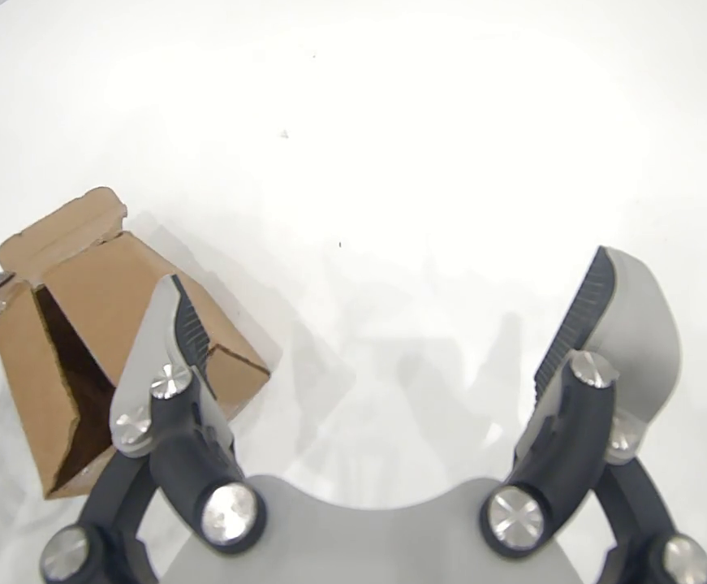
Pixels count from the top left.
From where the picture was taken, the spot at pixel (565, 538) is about 7.1 in away.
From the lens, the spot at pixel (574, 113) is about 9.6 in away.
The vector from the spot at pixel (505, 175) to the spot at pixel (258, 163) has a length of 6.9 in.
